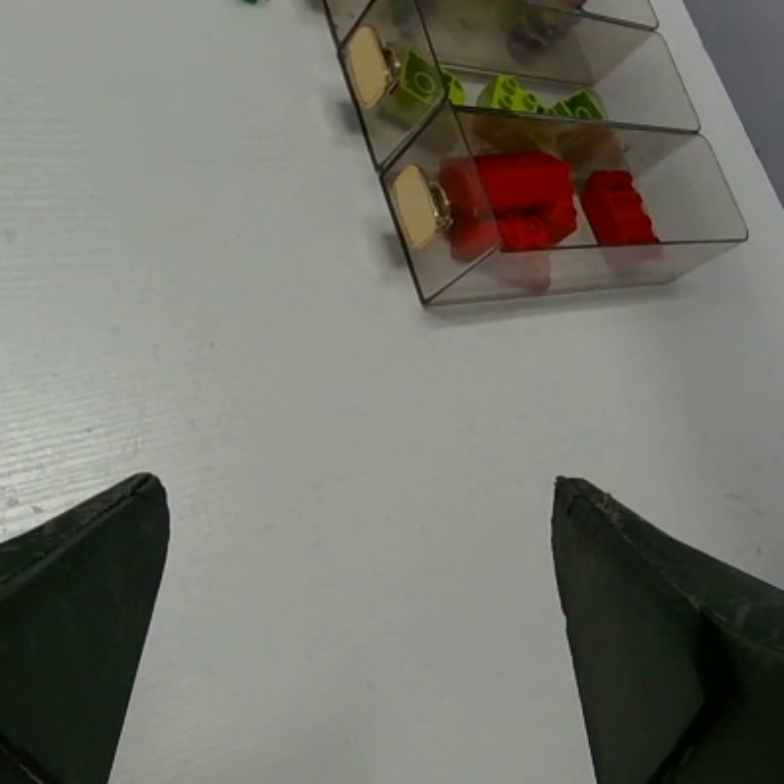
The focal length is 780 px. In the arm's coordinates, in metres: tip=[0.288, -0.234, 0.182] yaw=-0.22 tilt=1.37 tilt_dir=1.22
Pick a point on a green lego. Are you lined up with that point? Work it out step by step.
Green lego: pixel (506, 93)
Going straight down, the gripper lands at: (123, 622)
Offset right in the picture ≈ 0.169 m
Offset up in the picture ≈ 0.325 m
Picture right, in the arm's axes = (cos(yaw), sin(yaw)) = (cos(-0.22), sin(-0.22)) = (0.976, -0.218)
Picture up, in the arm's axes = (-sin(yaw), cos(yaw)) = (0.218, 0.976)
Move = offset right × picture right + offset up × picture up = 0.169 × (0.976, -0.218) + 0.325 × (0.218, 0.976) = (0.236, 0.280) m
Goal = tip + move = (0.288, -0.234) + (0.236, 0.280) = (0.524, 0.046) m
Length of the move = √(0.236² + 0.280²) = 0.366 m
Lined up (within 0.02 m)? 0.366 ≥ 0.02, so no
